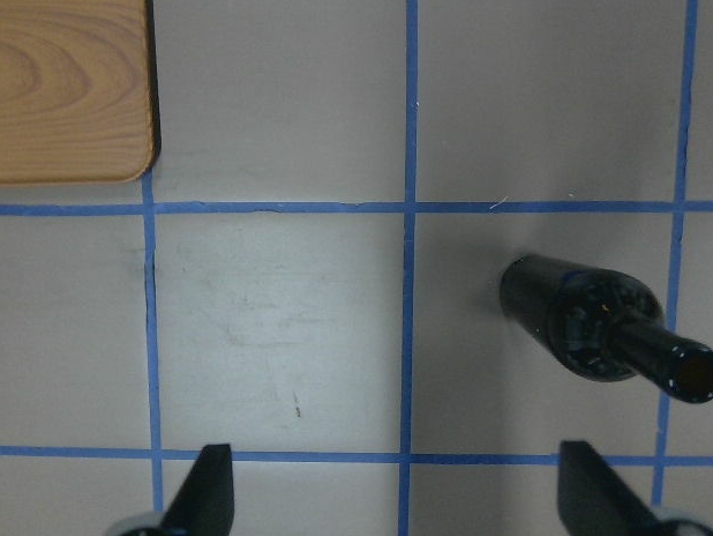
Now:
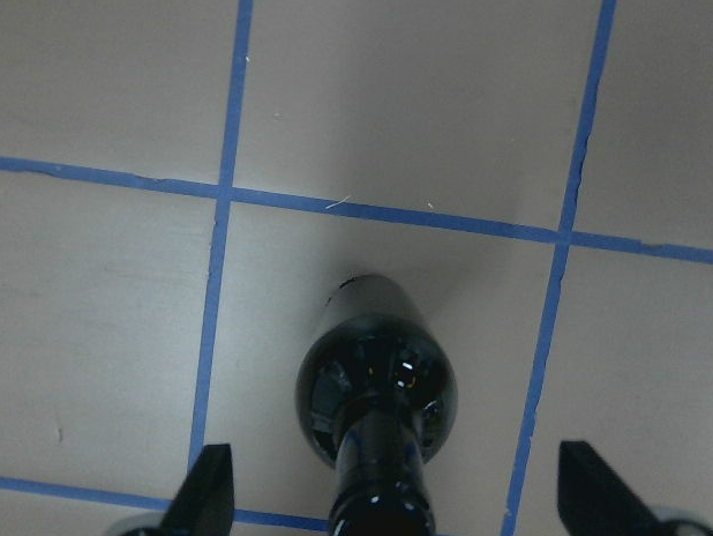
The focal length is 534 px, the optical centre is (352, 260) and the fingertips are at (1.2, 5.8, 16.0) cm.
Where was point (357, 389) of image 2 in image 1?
[594, 319]
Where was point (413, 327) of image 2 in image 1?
[617, 273]
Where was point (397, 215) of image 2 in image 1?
[546, 206]
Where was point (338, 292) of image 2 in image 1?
[511, 271]
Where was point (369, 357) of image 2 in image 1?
[600, 298]
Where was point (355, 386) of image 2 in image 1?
[592, 318]
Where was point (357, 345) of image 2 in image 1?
[586, 294]
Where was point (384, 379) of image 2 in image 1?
[618, 307]
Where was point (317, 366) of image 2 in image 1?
[562, 314]
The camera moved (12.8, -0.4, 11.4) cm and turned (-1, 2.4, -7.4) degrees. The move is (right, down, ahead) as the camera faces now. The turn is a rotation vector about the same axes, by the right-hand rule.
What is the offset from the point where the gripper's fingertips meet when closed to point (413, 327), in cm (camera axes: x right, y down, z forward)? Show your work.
Same point in image 1: (617, 273)
Lens distortion: small
With the camera's turn undone = (617, 273) rotated by (1, -2.4, 7.4) degrees = (586, 295)
Parallax in x = 586 - 413 = 173 px
Pixels from centre = 586 - 352 = 234 px
Depth = (focal length × move right - pixels from centre × move ahead) / parallax = (534 × 12.8 - 234 × 11.4) / 173 = (6835.2 - 2667.6) / 173 = 4167.6 / 173 = 24.1 cm
Right of the camera = (x - centre x) × depth / focal length = (413 - 352) × 24.1 / 534 = 2.8 cm
Down from the camera = (y - centre y) × depth / focal length = (327 - 260) × 24.1 / 534 = 3.0 cm
From the fingertips = (right, down, depth) - fingertips = (2.8, 3.0, 24.1) - (1.2, 5.8, 16.0) = (1.6, -2.8, 8.1) cm
Between the fingers? no
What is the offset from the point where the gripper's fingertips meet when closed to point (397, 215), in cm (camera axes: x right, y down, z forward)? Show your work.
Same point in image 1: (546, 206)
Lens distortion: small
With the camera's turn undone = (546, 206) rotated by (1, -2.4, 7.4) degrees = (527, 221)
Parallax in x = 527 - 397 = 130 px
Pixels from centre = 527 - 352 = 175 px
Depth = (focal length × move right - pixels from centre × move ahead) / parallax = (534 × 12.8 - 175 × 11.4) / 130 = (6835.2 - 1995) / 130 = 4840.2 / 130 = 37.2 cm
Right of the camera = (x - centre x) × depth / focal length = (397 - 352) × 37.2 / 534 = 3.1 cm
Down from the camera = (y - centre y) × depth / focal length = (215 - 260) × 37.2 / 534 = -3.1 cm
From the fingertips = (right, down, depth) - fingertips = (3.1, -3.1, 37.2) - (1.2, 5.8, 16.0) = (1.9, -8.9, 21.2) cm
Between the fingers? no
